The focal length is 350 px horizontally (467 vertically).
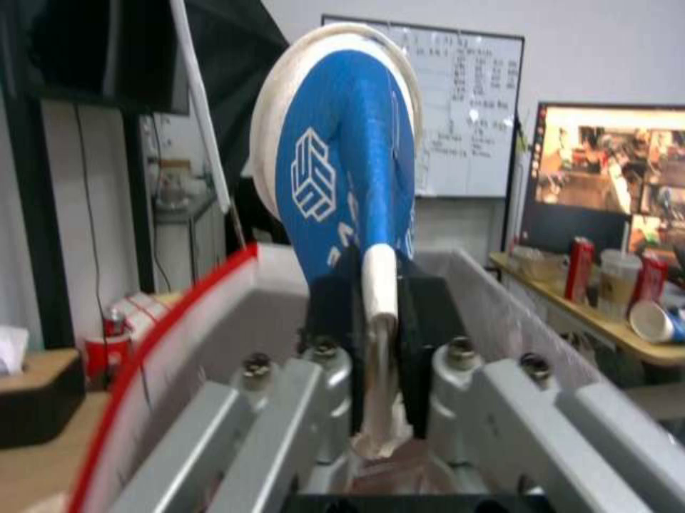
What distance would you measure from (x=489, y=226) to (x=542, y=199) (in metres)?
1.83

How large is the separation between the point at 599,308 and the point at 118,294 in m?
1.54

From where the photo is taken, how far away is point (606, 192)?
3.410 ft

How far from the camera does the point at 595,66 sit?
257.3 cm

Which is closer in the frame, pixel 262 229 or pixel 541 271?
pixel 541 271

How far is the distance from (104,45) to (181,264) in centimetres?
102.1

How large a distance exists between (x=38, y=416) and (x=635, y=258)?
1431 mm

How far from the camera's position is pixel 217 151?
1.09 meters

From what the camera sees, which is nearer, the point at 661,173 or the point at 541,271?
the point at 661,173

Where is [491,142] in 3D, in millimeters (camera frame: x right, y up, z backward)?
(1077, 628, -2500)

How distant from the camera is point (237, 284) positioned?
0.934ft

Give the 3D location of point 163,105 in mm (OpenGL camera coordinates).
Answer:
(-580, 367, -1104)

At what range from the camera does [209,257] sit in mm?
2117

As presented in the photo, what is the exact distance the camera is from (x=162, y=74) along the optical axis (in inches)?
42.36

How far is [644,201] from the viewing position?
0.99 meters

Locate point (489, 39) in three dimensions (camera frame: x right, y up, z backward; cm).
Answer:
(99.8, 111.2, -233.0)

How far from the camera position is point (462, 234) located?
9.360 ft

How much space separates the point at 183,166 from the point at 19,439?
1.87 metres

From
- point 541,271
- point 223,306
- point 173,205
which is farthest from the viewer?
point 173,205

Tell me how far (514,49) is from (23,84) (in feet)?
8.63

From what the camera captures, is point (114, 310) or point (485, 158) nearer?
point (114, 310)

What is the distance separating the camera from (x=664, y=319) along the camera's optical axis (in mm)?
945

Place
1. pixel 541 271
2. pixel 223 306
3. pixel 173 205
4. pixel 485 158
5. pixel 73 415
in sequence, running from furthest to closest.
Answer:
pixel 485 158, pixel 173 205, pixel 541 271, pixel 73 415, pixel 223 306
